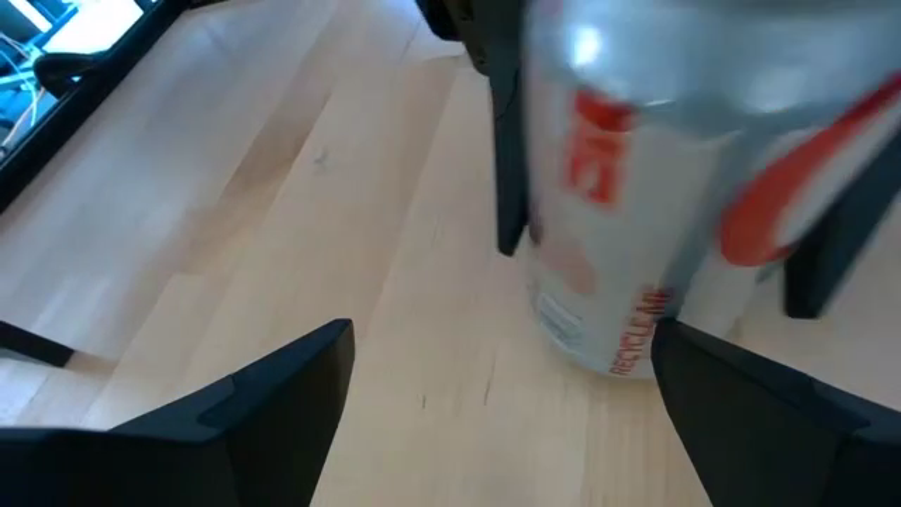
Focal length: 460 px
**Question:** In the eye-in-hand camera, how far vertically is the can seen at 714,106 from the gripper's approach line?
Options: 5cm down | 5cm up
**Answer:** 5cm up

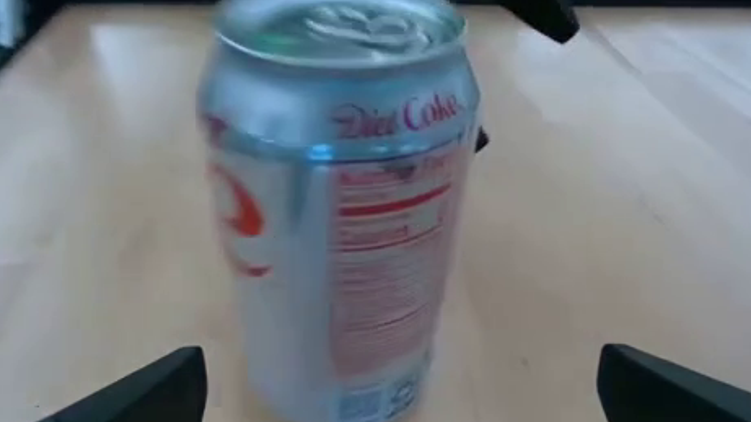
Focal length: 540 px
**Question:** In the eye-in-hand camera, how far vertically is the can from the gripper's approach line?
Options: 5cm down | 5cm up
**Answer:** 5cm up

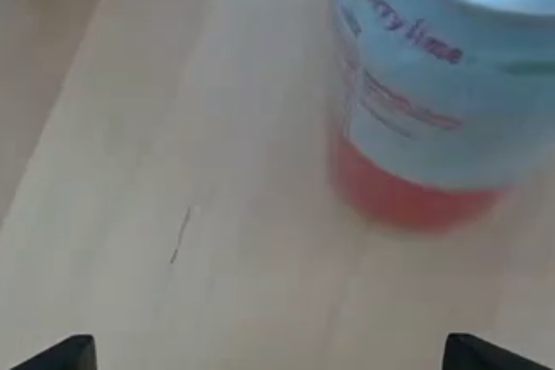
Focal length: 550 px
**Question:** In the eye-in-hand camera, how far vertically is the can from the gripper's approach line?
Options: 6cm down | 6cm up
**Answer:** 6cm up

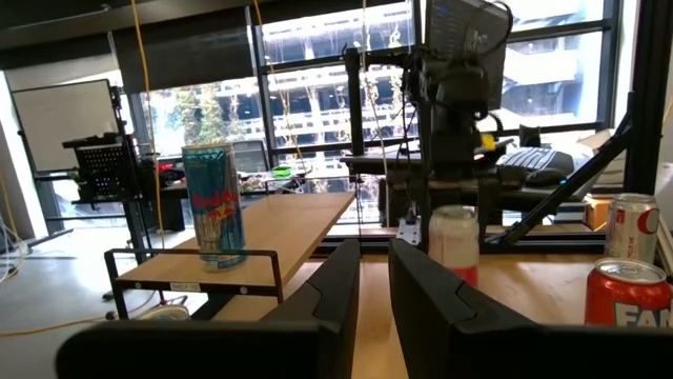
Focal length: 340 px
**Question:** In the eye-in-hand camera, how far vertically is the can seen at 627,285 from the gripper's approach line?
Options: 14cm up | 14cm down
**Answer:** 14cm down

